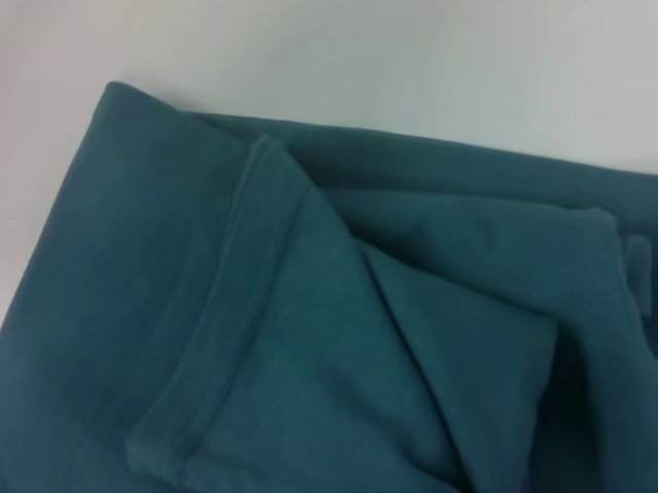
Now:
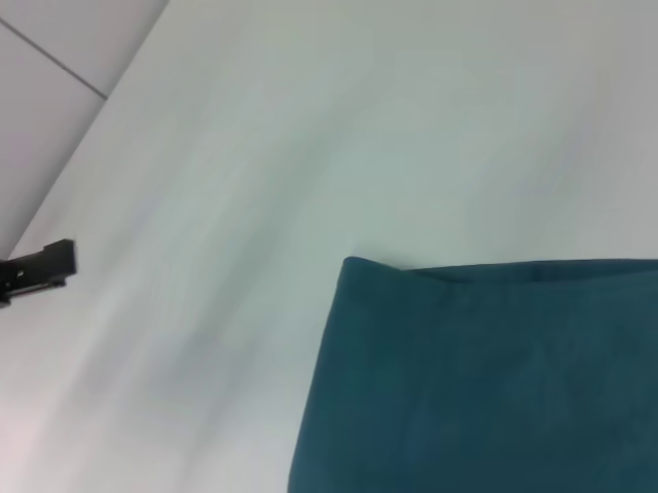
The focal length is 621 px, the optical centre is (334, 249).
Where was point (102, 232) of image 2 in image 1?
out of view
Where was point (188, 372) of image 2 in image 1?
out of view
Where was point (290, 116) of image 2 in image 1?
out of view
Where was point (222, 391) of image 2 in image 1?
out of view
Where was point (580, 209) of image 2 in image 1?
[413, 101]
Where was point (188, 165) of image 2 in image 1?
out of view
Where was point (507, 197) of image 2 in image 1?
[327, 74]
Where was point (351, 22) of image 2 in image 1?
out of view
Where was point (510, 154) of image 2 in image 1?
[335, 17]
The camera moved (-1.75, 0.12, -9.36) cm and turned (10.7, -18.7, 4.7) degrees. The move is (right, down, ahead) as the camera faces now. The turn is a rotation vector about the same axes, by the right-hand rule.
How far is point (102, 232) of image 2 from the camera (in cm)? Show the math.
Match in image 1: out of view, so can't triangulate
Depth ≈ 65.9 cm
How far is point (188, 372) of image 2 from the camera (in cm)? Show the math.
Match in image 1: out of view, so can't triangulate
Depth ≈ 48.8 cm
